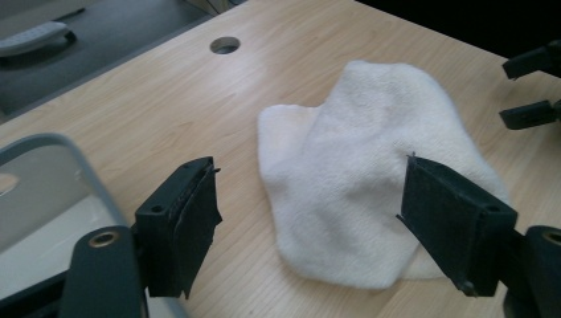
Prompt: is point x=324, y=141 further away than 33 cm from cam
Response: No.

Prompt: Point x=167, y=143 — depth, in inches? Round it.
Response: About 14 in.

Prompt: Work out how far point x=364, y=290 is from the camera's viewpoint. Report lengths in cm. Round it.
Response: About 24 cm.

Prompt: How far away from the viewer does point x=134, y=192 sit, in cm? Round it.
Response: About 31 cm.

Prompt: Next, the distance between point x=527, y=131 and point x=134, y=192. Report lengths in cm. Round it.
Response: About 45 cm.

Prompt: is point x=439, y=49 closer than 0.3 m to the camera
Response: No.

